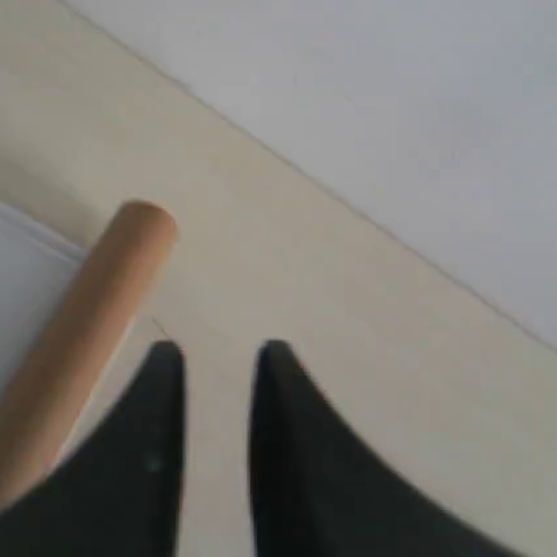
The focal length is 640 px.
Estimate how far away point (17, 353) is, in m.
0.446
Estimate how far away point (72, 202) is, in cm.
53.0
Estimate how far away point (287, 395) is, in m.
0.094
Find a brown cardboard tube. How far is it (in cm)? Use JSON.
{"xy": [12, 452], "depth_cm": 36.9}
